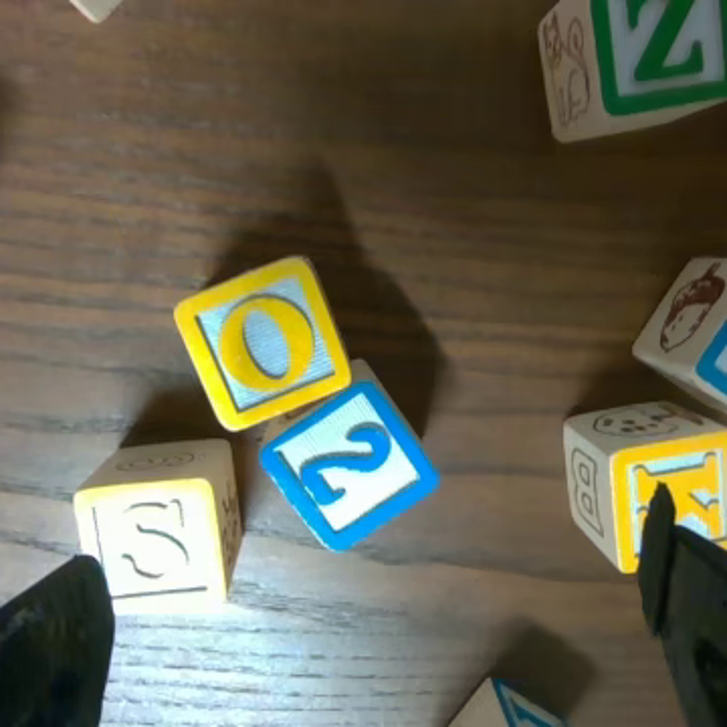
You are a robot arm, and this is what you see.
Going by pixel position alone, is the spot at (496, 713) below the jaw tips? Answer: yes
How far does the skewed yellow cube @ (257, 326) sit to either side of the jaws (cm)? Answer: left: 2.2 centimeters
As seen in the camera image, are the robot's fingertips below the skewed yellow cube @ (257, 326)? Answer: yes
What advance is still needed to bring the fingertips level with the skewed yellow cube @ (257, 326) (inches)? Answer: around 2.1 inches
